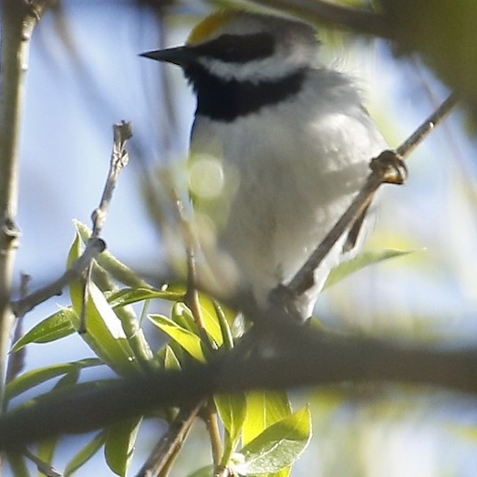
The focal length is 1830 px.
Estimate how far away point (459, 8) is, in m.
0.23
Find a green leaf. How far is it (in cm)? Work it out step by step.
Pixel: (46, 376)
Edges: (4, 389), (100, 360)
Apparent span = √((100 − 4)² + (389 − 360)²) = 100 px
True span ≈ 1.9 cm
Depth = focal length × true span / apparent span = 1830 × 1.9 / 100 = 34.8 cm
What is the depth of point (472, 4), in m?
0.23
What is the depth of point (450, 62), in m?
0.23
